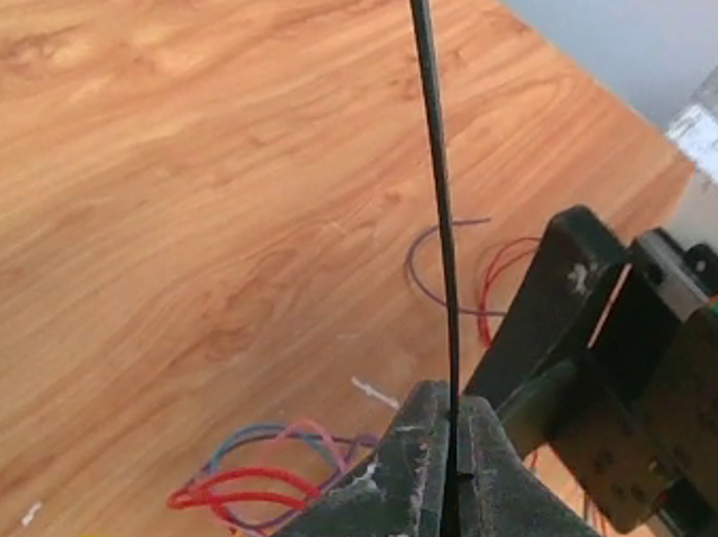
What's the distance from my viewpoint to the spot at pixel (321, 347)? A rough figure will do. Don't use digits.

forty-one centimetres

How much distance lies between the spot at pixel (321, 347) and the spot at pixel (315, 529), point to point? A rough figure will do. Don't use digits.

thirty-two centimetres

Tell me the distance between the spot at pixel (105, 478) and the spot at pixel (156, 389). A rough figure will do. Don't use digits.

five centimetres

